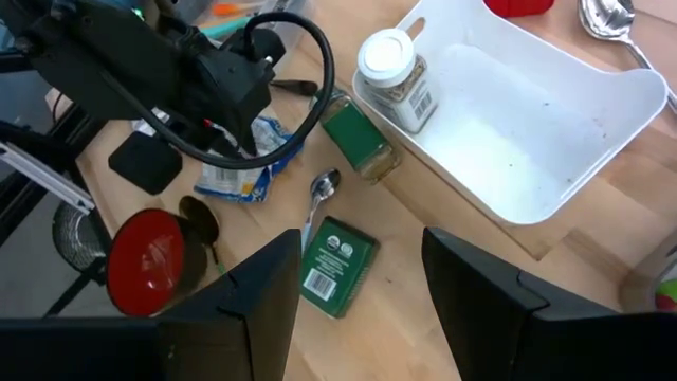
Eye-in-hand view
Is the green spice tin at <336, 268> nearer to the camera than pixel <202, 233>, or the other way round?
the green spice tin at <336, 268>
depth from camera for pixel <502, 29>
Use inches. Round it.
~12 in
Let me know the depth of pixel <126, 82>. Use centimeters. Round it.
~19 cm
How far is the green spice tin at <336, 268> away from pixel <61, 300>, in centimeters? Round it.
~201 cm
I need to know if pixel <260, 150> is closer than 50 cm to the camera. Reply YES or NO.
YES
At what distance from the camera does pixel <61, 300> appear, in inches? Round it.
~67 in
